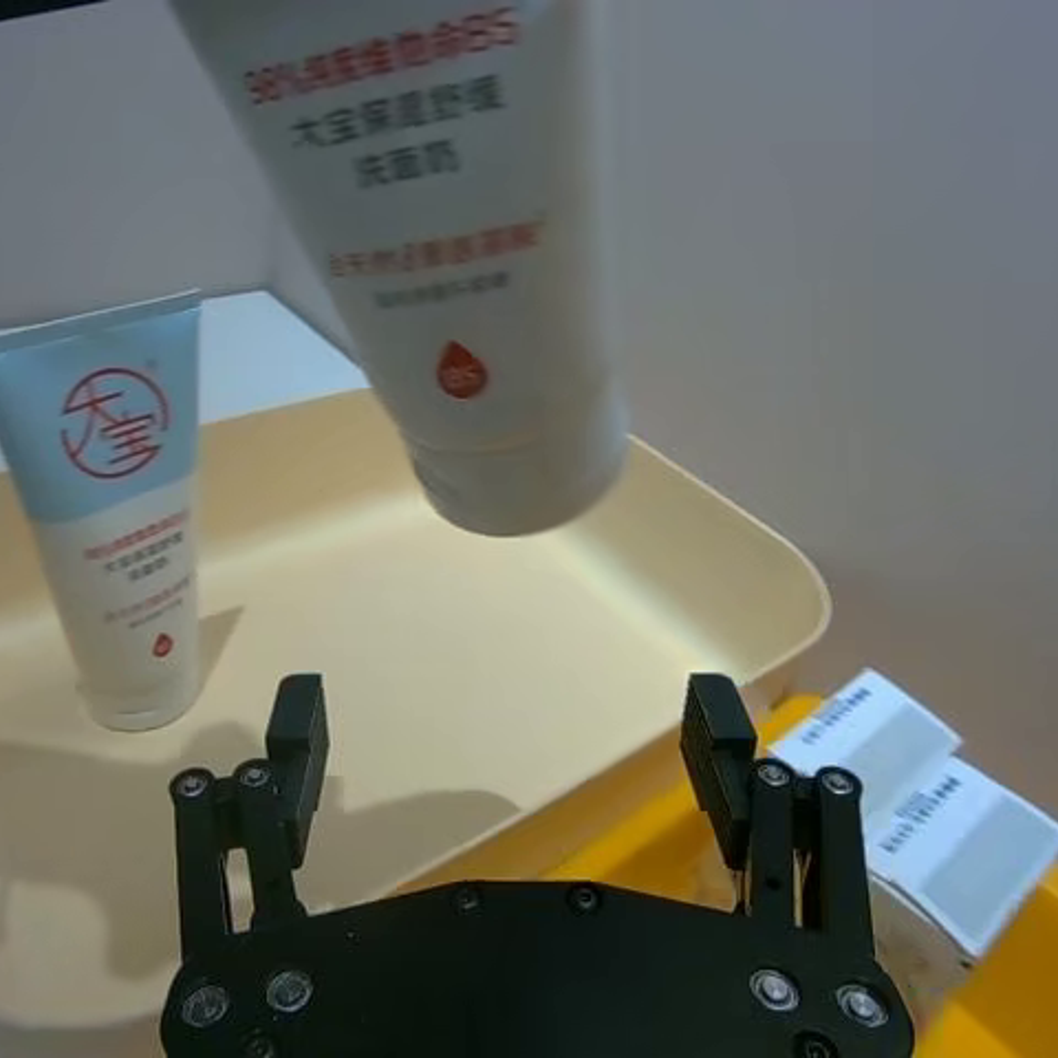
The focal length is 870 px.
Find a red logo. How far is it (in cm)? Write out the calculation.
Pixel: (113, 408)
Edge pixels: (115, 369), (115, 477)
Size in pixels = 477 - 369 = 108 px
Real size ~ 3.7 cm
Depth = focal length * real size / size in pixels = 870 * 3.7 / 108 = 29.8 cm
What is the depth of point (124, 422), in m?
0.29
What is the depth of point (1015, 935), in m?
0.28
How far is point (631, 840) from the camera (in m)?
0.26
